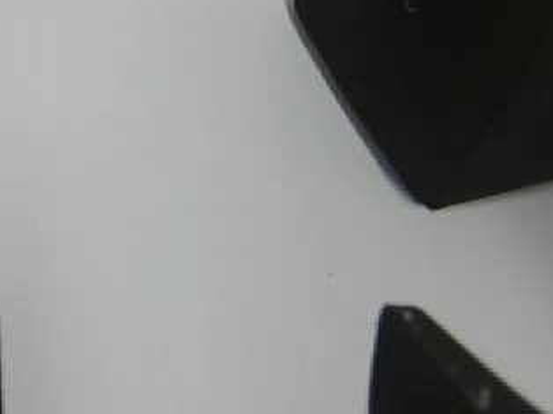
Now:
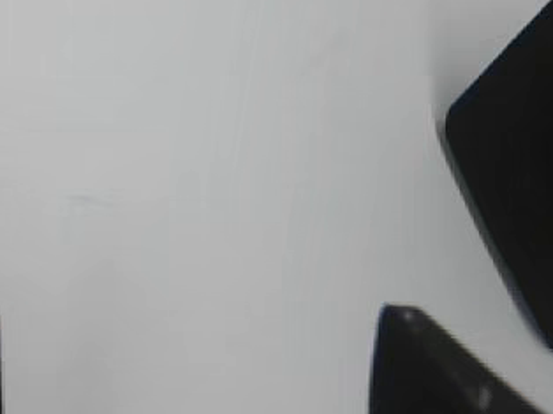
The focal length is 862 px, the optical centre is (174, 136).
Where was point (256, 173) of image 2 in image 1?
[111, 85]
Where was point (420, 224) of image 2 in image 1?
[281, 106]
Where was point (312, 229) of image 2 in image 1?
[177, 132]
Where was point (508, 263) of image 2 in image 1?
[369, 129]
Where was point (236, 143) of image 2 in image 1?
[86, 57]
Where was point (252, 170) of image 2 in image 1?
[107, 82]
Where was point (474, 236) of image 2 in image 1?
[335, 109]
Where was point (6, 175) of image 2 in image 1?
out of view
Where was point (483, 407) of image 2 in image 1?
on the gripper
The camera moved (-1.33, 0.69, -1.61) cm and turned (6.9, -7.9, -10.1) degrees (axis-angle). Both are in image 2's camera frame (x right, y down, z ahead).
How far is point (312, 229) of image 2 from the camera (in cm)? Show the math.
In image 1: (177, 132)
Lens distortion: small
Corrected for the turn = (177, 132) rotated by (-6.9, 7.9, 10.1) degrees = (288, 248)
Parallax in x = 288 − 312 = -24 px
Pixels from centre = 288 − 174 = 114 px
Depth = (focal length × move right − pixels from centre × move ahead) ÷ parallax = (862 × (-1.33) − 114 × (-1.61)) ÷ (-24) = (-1146.46 − (-183.54)) ÷ (-24) = -962.92 ÷ (-24) = 40.1 cm
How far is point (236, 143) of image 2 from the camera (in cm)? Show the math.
In image 1: (86, 57)
Lens distortion: small
Corrected for the turn = (86, 57) rotated by (-6.9, 7.9, 10.1) degrees = (211, 157)
Parallax in x = 211 − 236 = -25 px
Pixels from centre = 211 − 174 = 37 px
Depth = (focal length × move right − pixels from centre × move ahead) ÷ parallax = (862 × (-1.33) − 37 × (-1.61)) ÷ (-25) = (-1146.46 − (-59.57)) ÷ (-25) = -1086.89 ÷ (-25) = 43.5 cm
